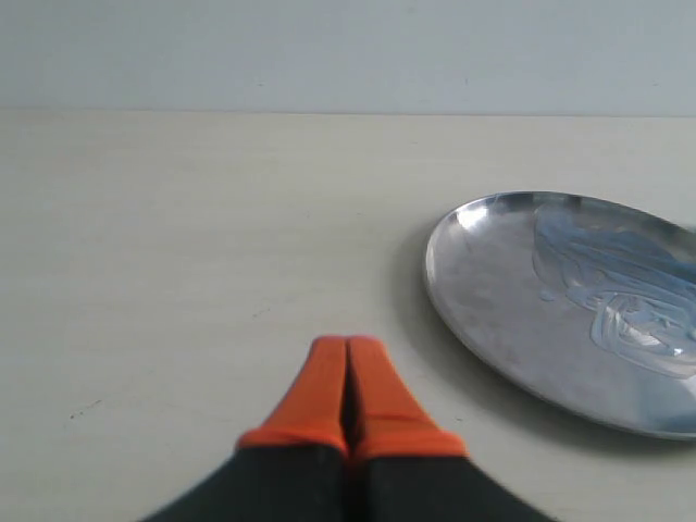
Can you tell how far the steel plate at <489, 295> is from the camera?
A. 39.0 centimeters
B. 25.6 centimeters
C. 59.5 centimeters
A. 39.0 centimeters
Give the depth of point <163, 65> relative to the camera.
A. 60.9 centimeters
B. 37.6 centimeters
A. 60.9 centimeters
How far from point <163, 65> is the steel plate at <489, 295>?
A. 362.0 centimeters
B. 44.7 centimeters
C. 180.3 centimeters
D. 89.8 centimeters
B. 44.7 centimeters
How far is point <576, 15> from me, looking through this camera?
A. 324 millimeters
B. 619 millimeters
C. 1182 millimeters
B. 619 millimeters
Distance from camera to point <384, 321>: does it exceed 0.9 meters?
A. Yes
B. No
B. No
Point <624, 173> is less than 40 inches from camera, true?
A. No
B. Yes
B. Yes
